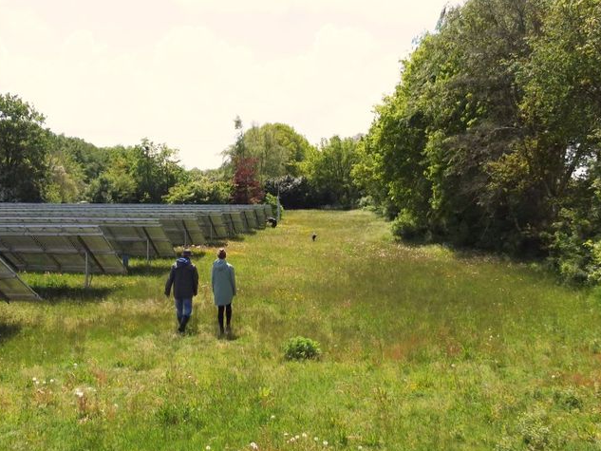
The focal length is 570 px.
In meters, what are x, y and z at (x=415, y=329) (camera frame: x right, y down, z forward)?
(2.79, 2.58, 14.49)

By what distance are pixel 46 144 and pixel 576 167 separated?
58032 mm

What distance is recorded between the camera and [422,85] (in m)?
37.3

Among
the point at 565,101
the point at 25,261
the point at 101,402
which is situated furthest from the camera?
the point at 565,101

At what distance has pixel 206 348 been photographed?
1229 cm

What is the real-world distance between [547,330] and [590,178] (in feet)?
43.0

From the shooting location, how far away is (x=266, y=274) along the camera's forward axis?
23.6 m

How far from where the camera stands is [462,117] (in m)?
32.5

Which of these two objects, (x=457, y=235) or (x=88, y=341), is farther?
(x=457, y=235)

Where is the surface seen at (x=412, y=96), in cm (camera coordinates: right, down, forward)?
(716, -841, 3783)

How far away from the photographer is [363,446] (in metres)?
7.74

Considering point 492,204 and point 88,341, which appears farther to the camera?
point 492,204

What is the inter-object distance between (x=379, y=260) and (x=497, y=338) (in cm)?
1585

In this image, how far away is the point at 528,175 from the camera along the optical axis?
28.2 meters

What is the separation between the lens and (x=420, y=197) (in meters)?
40.1

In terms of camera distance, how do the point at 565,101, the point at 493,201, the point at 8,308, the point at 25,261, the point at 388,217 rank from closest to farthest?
the point at 8,308 → the point at 25,261 → the point at 565,101 → the point at 493,201 → the point at 388,217

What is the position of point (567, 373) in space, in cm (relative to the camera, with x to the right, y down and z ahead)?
(493, 277, 1129)

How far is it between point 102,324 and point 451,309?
392 inches

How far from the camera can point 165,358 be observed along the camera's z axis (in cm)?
1134

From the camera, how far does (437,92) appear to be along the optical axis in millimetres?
33502

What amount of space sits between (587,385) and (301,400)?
5087 millimetres

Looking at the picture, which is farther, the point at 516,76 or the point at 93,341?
the point at 516,76

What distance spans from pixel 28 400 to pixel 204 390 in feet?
9.33
